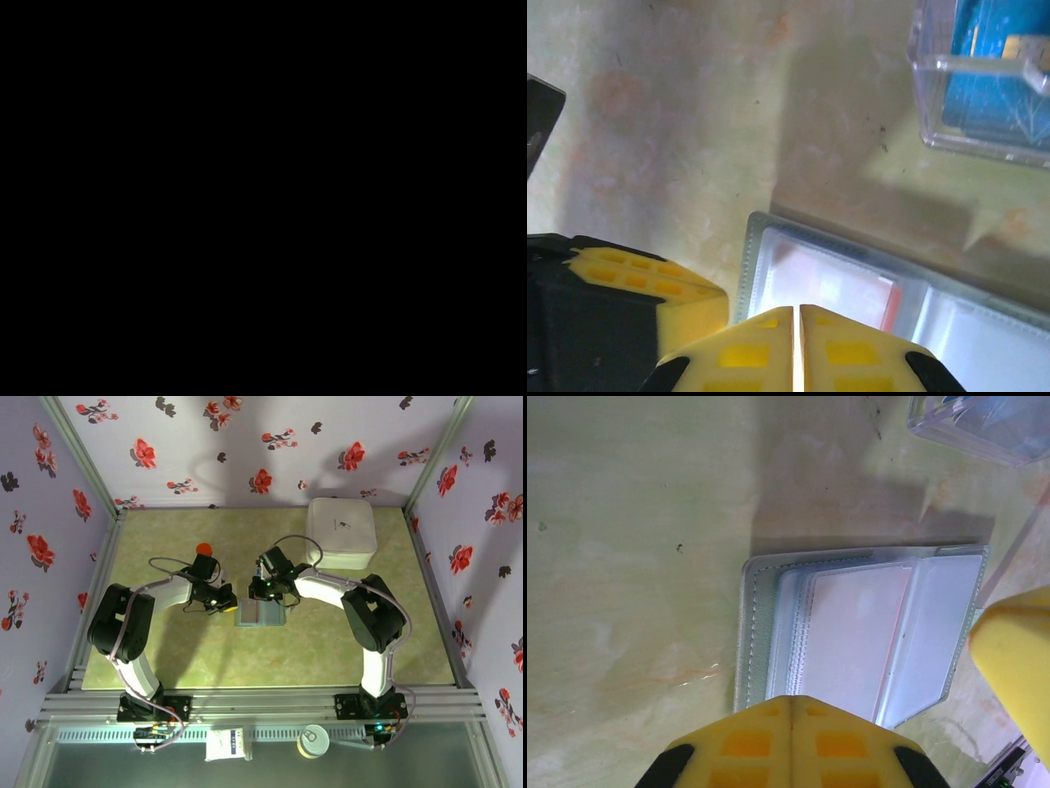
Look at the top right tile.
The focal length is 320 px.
**Question:** how should the end effector move to reach the blue card near <990, 99>, relative to itself
Use centimetres.
**Answer:** 5.3 cm to the right, 6.0 cm up, 2.0 cm forward.

**Question:** Robot, how far are your fingertips from the red card near <854, 290> in centimetres?
**Answer:** 3.8 cm.

